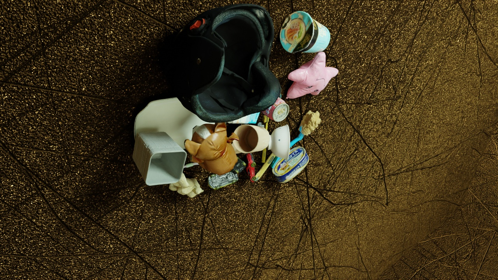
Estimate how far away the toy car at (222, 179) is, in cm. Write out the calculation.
Endpoints: (207, 183), (238, 178)
Real size ≈ 10.0 cm
Apparent size = √((238 - 207)² + (183 - 178)²) = 31 px
Focal length ≈ 360 px
Depth = focal length · real size / apparent size = 360 · 10.0 / 31 = 116.1 cm
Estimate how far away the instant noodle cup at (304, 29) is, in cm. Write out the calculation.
Endpoints: (279, 34), (330, 34)
Real size ≈ 14.2 cm
Apparent size = 330 - 279 = 51 px
Depth = focal length · real size / apparent size = 360 · 14.2 / 51 = 100.2 cm
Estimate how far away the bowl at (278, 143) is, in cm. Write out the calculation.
Endpoints: (286, 124), (284, 159)
Real size ≈ 11.4 cm
Apparent size = √((286 - 284)² + (159 - 124)²) = 35 px
Depth = focal length · real size / apparent size = 360 · 11.4 / 35 = 117.3 cm
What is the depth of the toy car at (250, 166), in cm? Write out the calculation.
Endpoints: (251, 153), (251, 181)
Real size ≈ 9.4 cm
Apparent size = 181 - 153 = 28 px
Depth = focal length · real size / apparent size = 360 · 9.4 / 28 = 120.9 cm
